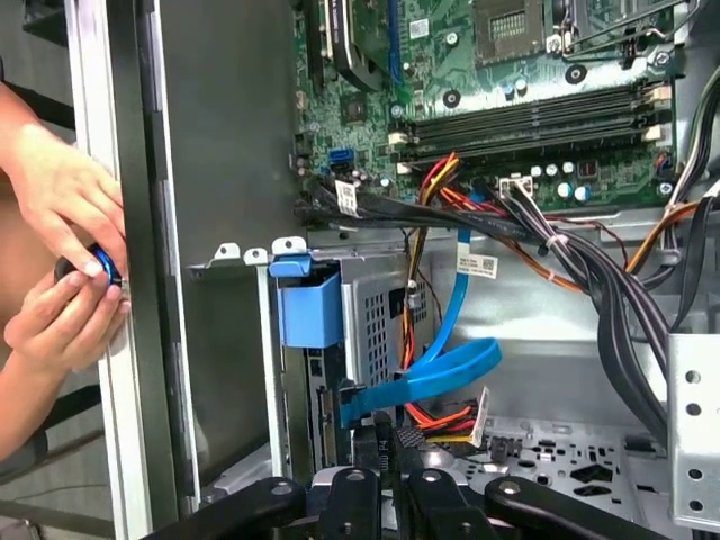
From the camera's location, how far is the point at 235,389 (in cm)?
26.0

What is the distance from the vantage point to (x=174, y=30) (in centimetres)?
21.4

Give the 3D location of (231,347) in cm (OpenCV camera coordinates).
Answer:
(-7.4, 4.3, 26.4)

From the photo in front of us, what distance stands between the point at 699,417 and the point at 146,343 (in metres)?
0.216

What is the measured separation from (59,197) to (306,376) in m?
0.352

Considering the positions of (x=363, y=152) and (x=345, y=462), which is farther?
(x=363, y=152)

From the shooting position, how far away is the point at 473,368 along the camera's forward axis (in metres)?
0.164

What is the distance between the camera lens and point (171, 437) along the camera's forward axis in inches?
8.24

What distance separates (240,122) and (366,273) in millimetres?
134

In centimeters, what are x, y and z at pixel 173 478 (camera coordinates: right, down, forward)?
(-8.7, 9.6, 20.9)

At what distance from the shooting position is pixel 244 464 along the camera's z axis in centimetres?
24.3

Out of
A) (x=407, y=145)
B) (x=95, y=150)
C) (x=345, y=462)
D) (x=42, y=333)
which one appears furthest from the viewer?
(x=95, y=150)

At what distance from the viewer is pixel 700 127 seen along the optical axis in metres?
0.240

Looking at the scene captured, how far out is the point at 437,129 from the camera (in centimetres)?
29.4

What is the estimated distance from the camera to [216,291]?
0.251 metres

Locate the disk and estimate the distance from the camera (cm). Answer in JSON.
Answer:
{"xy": [311, 305], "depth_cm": 19.0}

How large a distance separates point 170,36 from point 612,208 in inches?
10.16

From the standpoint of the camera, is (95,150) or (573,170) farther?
(95,150)
